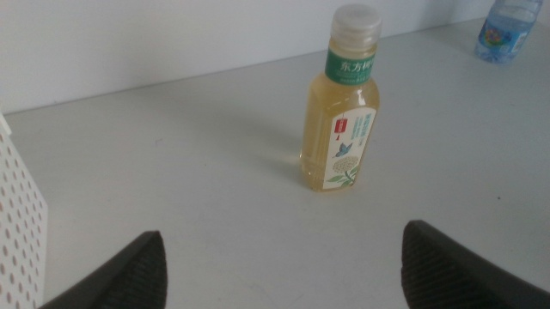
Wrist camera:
(1) left or right of the jaws: the pale-yellow tea bottle
Solution: I'm going with right.
(2) What forward distance along the approach axis separates the fingertips from the pale-yellow tea bottle?
Solution: I'd say 230 mm.
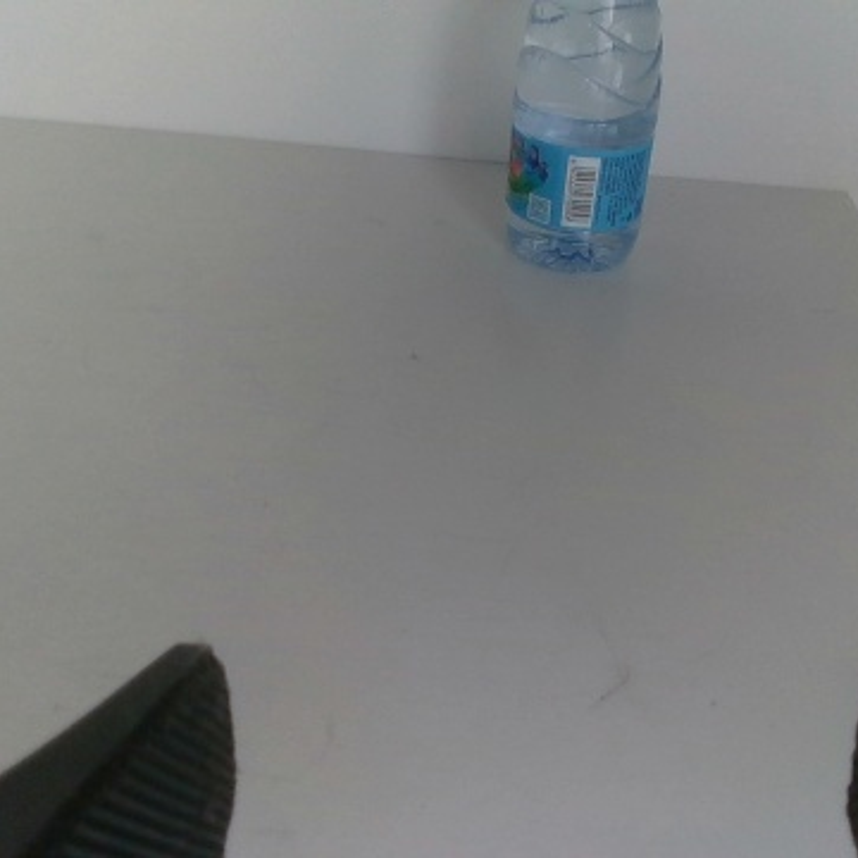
(3) left or right of the jaws: the bottle
Solution: I'm going with right.
(4) What forward distance along the approach axis separates the fingertips from the bottle?
Solution: I'd say 393 mm.
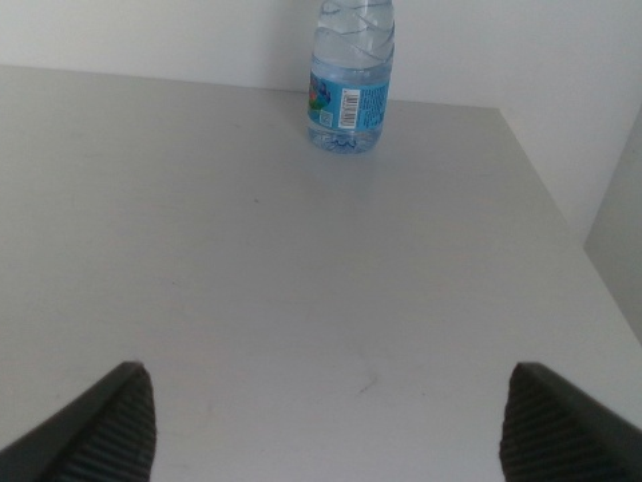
(5) left or right of the jaws: the bottle
Solution: I'm going with right.
(6) What forward distance along the approach axis separates the fingertips from the bottle?
Solution: I'd say 395 mm.
